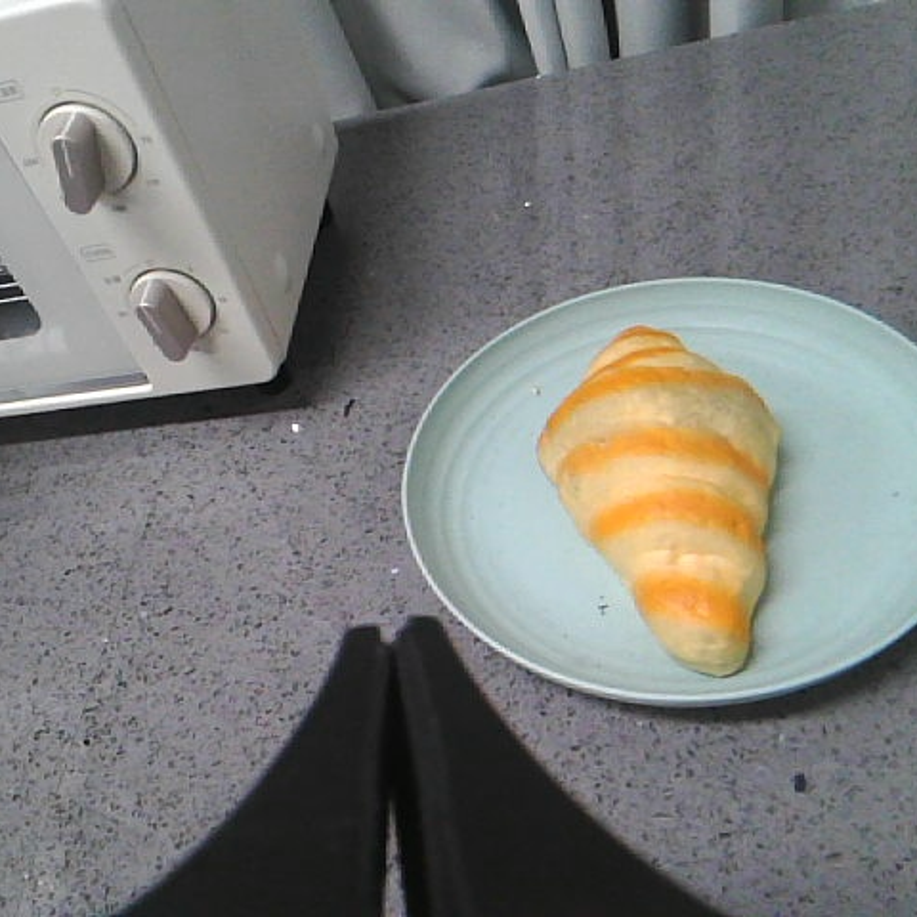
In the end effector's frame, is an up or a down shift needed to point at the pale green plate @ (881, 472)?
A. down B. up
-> A. down
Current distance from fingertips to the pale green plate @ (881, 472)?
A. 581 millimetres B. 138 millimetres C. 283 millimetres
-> C. 283 millimetres
